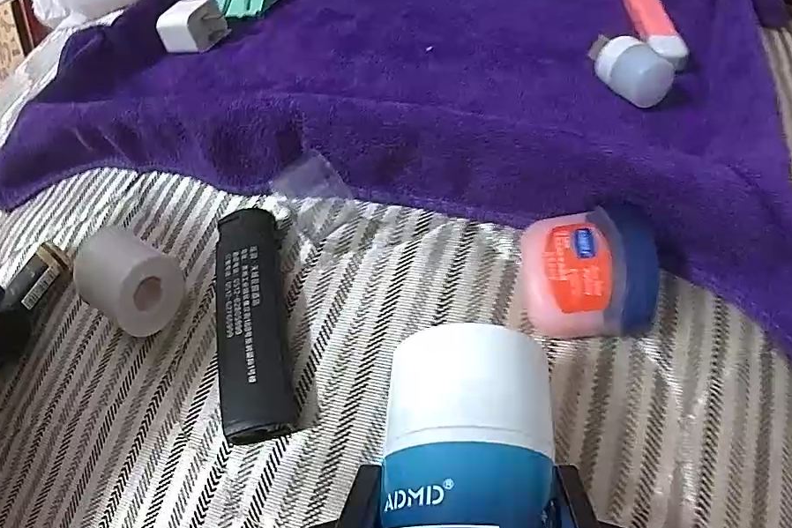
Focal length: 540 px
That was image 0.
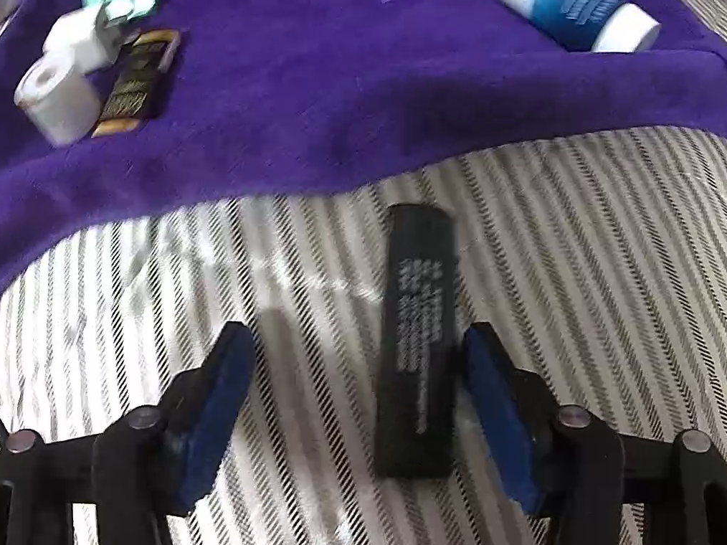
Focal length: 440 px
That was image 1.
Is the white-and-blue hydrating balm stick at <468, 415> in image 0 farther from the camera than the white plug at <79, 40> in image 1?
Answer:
Nope
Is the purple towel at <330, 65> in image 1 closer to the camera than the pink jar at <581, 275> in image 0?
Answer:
Nope
